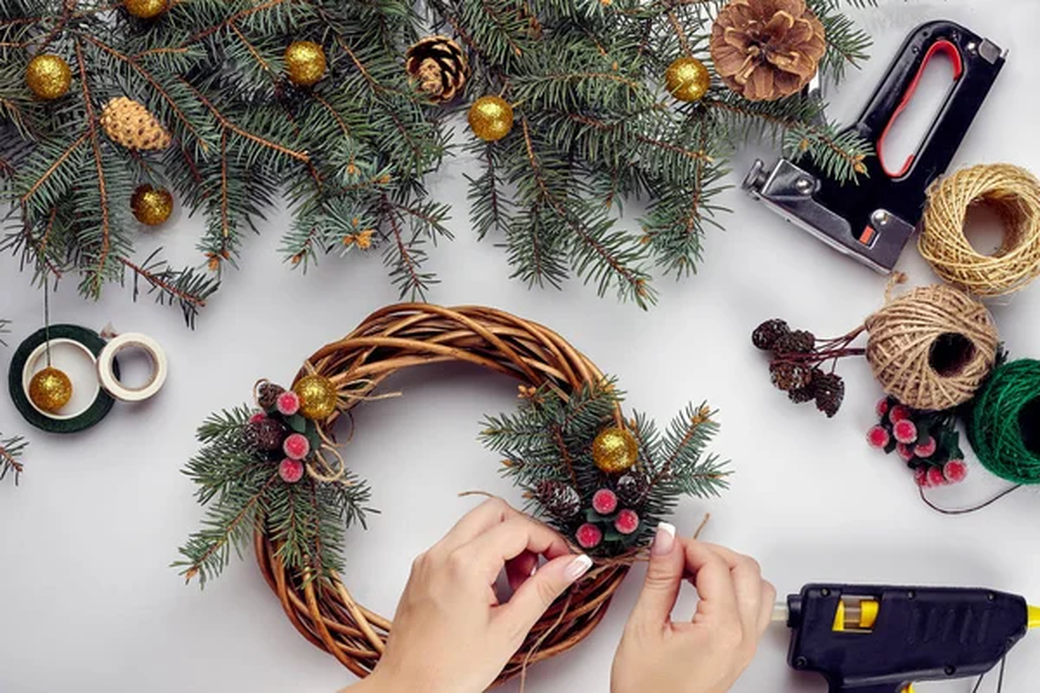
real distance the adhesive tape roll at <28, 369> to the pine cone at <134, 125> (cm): 17
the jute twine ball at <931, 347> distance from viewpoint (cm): 97
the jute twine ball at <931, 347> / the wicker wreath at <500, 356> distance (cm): 25
